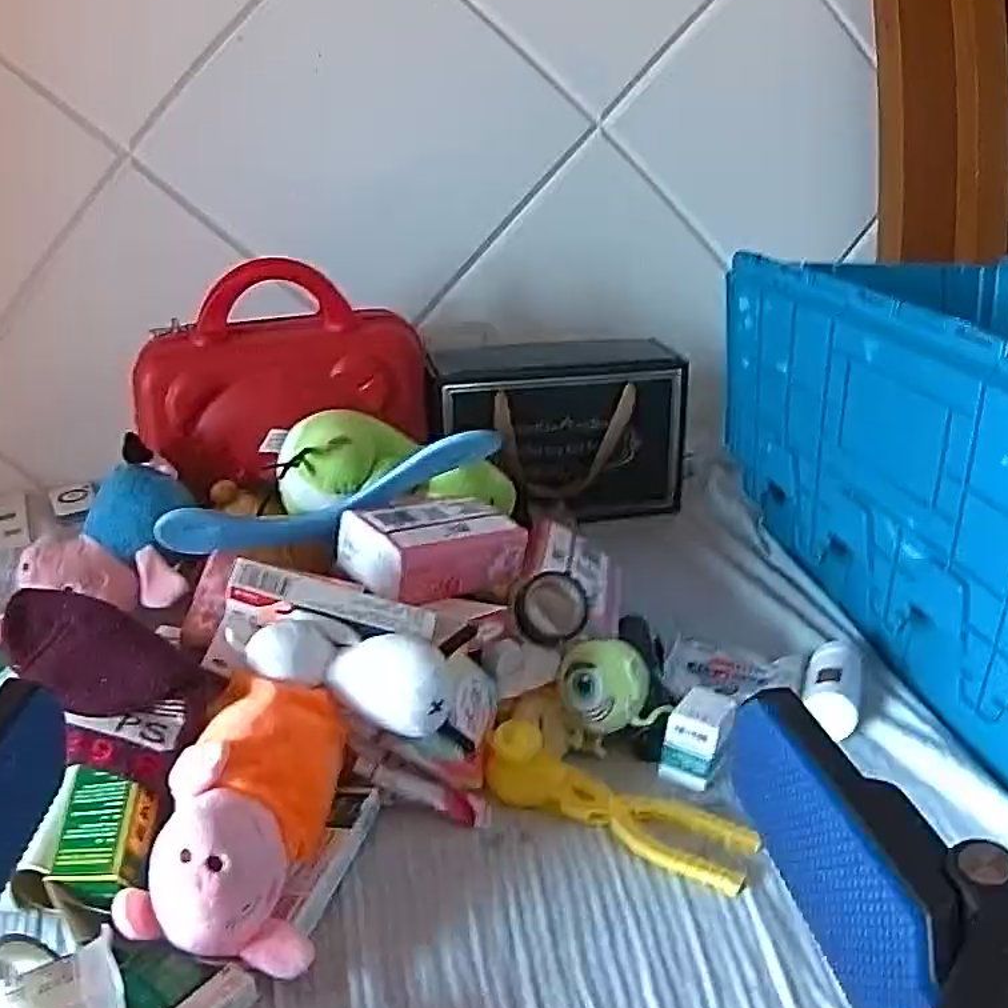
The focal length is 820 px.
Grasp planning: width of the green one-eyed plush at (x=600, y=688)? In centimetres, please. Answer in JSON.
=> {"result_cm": 6.5}
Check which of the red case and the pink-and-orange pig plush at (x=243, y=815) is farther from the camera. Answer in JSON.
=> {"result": "red case"}
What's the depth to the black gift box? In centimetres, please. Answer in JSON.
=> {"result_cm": 83.4}
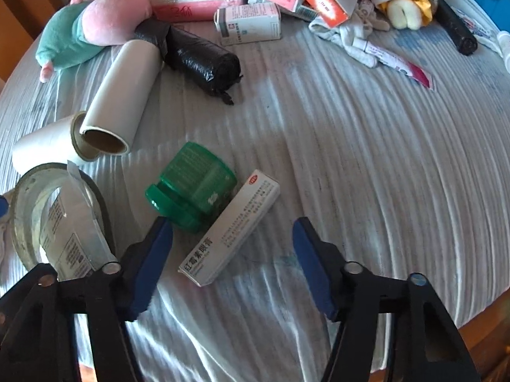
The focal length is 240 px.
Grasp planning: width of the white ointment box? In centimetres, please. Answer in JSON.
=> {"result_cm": 1.9}
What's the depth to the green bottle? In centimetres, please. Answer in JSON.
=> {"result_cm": 12.4}
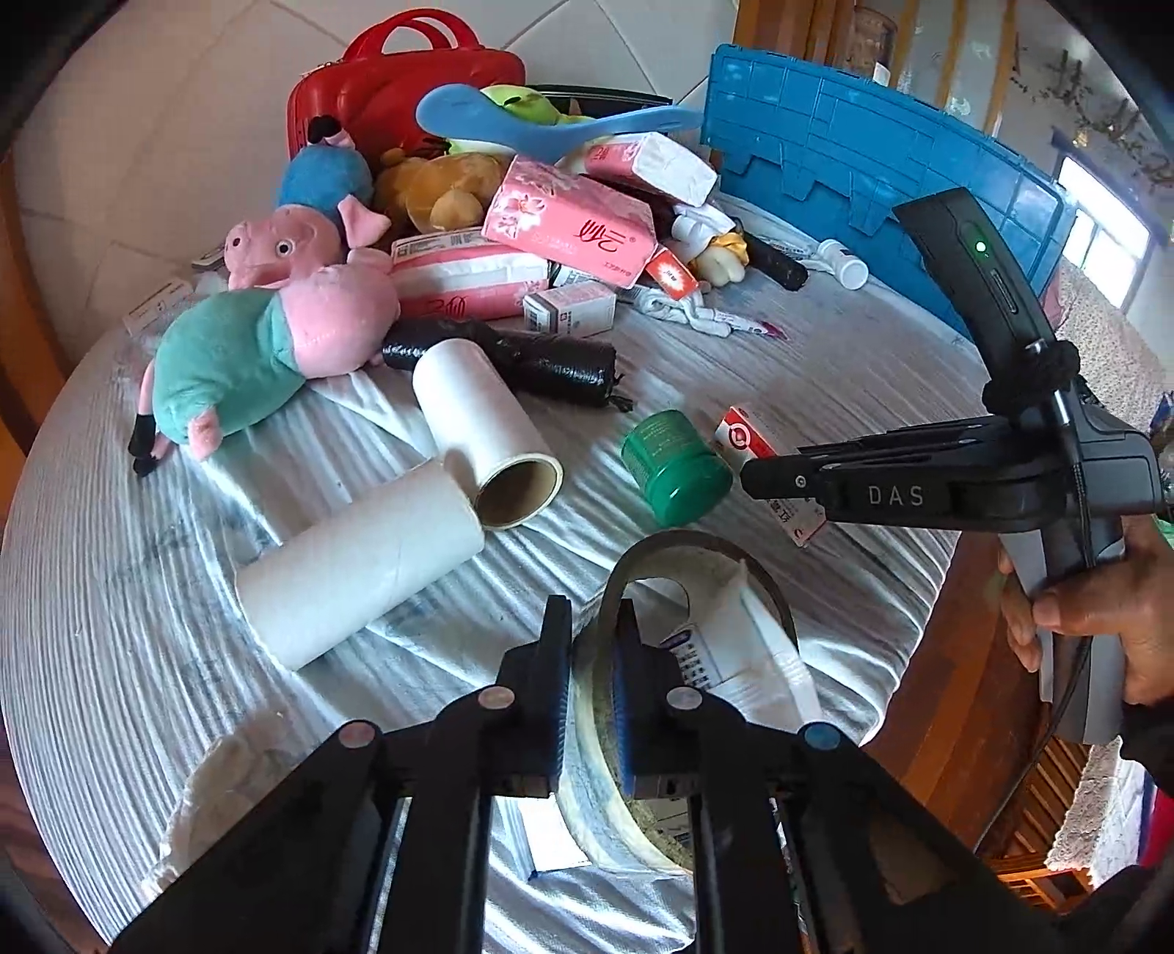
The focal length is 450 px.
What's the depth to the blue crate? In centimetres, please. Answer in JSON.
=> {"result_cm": 36.5}
